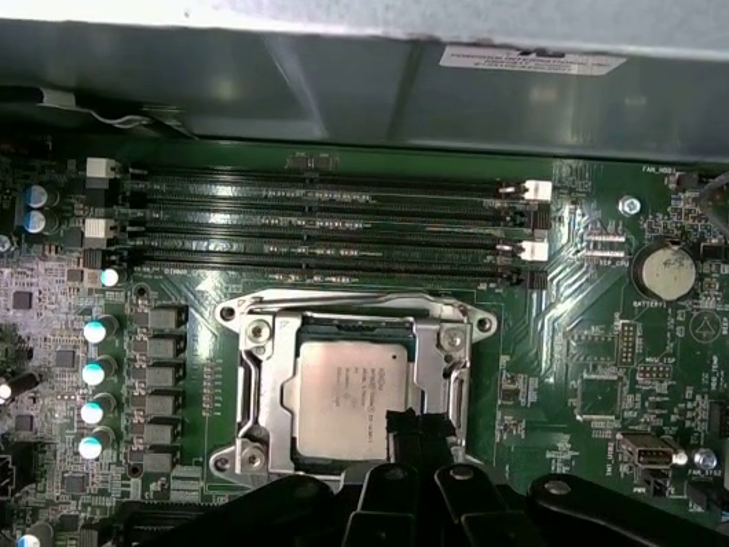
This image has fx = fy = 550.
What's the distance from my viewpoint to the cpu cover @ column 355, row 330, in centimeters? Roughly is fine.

roughly 20cm

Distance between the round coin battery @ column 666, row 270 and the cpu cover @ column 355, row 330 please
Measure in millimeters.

roughly 116mm

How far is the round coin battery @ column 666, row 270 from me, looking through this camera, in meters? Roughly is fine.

roughly 0.20m

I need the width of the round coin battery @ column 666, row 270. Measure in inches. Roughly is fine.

roughly 1in

